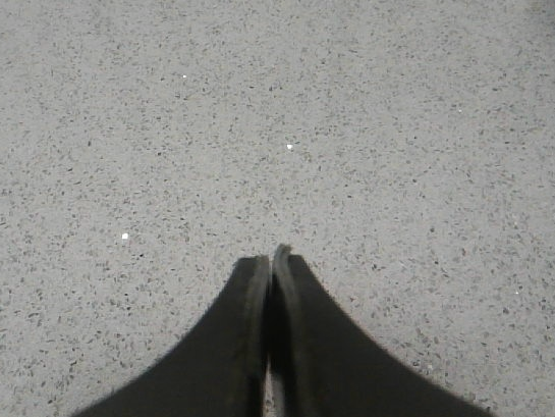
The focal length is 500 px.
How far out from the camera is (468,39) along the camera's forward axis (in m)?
0.36

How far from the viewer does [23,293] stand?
0.28 m

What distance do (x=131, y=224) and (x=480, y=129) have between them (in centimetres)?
22.5

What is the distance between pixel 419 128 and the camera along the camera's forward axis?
32.2 cm

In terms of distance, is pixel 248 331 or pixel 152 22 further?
pixel 152 22

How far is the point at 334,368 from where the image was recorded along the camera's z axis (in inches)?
2.89

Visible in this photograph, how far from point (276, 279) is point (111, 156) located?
0.24 meters

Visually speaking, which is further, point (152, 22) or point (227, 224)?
point (152, 22)

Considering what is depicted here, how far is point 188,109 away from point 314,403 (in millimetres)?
294

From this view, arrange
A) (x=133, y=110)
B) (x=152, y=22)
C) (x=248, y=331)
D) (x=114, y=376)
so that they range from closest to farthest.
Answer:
(x=248, y=331), (x=114, y=376), (x=133, y=110), (x=152, y=22)

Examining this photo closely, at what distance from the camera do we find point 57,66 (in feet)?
1.19

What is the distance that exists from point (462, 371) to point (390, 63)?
0.20 m

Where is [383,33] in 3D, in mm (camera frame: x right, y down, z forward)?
(78, -129, 363)

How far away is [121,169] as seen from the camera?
1.036 feet

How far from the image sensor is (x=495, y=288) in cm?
27.1

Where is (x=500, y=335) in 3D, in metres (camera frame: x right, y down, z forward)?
(0.112, 0.063, 0.260)

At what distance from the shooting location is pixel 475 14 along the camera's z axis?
0.37m

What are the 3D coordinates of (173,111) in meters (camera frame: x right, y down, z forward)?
(-0.071, -0.066, 0.337)

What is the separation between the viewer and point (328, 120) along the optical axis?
1.075ft

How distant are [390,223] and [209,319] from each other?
21.7 cm

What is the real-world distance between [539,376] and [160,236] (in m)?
0.21

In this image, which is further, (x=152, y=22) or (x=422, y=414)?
(x=152, y=22)

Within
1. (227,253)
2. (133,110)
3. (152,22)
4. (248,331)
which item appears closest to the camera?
(248,331)
